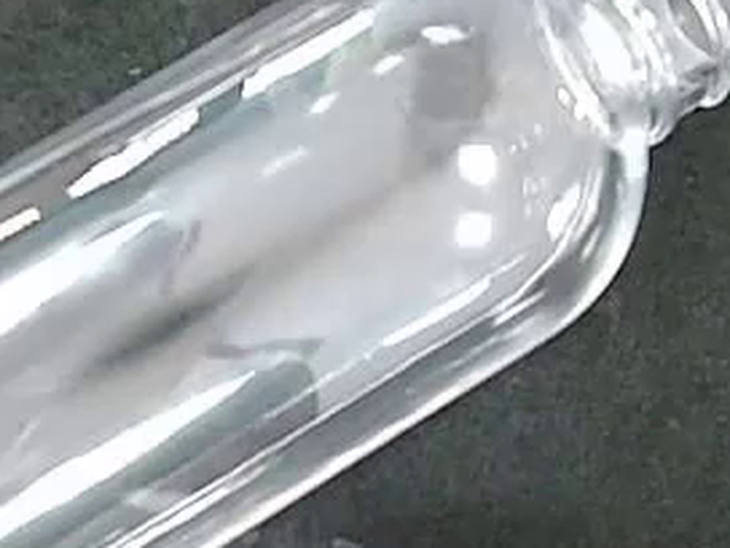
**For this image, determine the depth of the spot at <720, 159>.**
152 millimeters

**Could you work out the distance between the spot at <240, 25> and the spot at <717, 372>?**
72 millimeters

**Roughly how far is the spot at <661, 186> from the spot at <653, 495> in the actual scene?**
39 millimeters

**Looking at this photo, what's the depth of the spot at <658, 329>?**
151 millimeters

